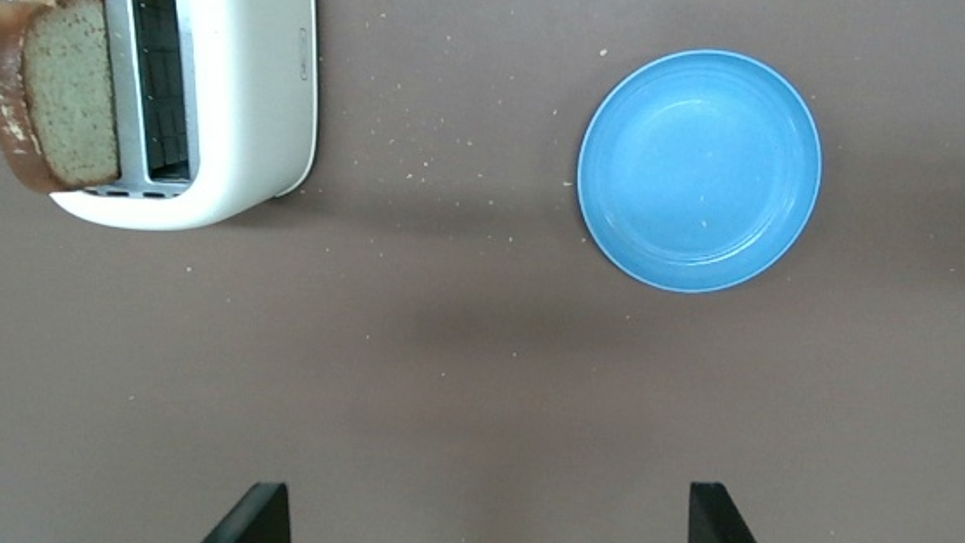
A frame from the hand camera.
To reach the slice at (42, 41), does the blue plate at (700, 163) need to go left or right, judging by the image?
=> left
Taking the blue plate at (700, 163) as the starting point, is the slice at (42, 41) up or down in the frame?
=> up
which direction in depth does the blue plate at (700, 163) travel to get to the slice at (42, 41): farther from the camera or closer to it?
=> closer
